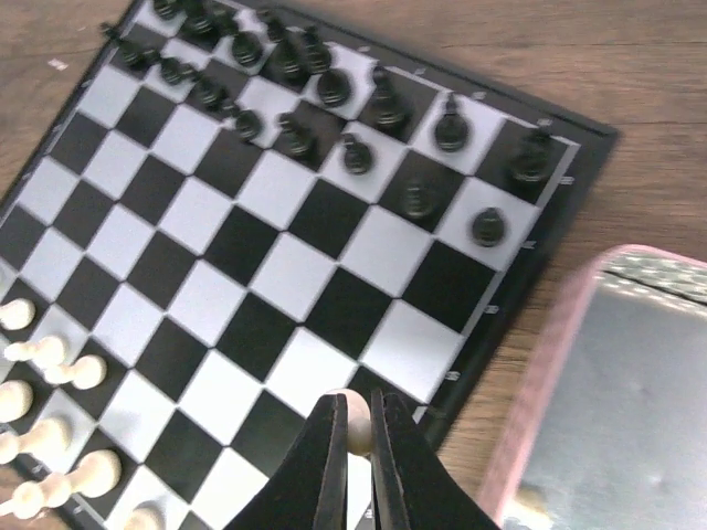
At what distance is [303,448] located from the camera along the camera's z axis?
0.223ft

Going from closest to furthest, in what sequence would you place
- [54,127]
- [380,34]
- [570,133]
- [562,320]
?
1. [562,320]
2. [570,133]
3. [380,34]
4. [54,127]

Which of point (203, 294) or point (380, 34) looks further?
point (380, 34)

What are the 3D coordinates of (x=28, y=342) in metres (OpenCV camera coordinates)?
(-0.157, 0.038, 0.207)

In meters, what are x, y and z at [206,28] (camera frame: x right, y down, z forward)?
(-0.081, -0.132, 0.238)

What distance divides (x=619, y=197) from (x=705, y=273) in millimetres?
64

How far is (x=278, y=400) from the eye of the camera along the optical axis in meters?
0.19

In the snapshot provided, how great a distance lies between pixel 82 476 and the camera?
0.619 feet

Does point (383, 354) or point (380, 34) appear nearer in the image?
point (383, 354)

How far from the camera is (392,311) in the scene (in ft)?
0.61

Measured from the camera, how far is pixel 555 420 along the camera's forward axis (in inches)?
6.94

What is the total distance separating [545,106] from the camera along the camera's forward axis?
189 mm

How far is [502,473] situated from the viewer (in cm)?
15.3

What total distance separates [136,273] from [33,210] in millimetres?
84

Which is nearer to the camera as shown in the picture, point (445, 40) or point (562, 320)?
point (562, 320)

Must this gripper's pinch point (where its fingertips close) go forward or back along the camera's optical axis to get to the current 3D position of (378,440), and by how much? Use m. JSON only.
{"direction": "back", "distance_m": 0.021}

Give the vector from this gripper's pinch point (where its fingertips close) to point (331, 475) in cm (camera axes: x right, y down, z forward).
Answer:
(-0.5, -0.3, -3.0)

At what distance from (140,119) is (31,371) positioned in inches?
5.78

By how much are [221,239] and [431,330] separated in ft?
0.36

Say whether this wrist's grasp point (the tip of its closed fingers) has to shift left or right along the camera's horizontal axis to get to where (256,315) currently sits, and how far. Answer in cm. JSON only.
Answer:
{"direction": "left", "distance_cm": 4.6}

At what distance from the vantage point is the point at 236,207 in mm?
214

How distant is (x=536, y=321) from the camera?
0.19m

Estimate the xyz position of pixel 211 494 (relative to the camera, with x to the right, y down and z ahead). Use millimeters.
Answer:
(-62, 102, 190)

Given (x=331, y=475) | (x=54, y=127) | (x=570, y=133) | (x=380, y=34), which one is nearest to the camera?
(x=331, y=475)

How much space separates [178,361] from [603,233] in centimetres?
20.4

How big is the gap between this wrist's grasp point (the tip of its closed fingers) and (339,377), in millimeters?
93
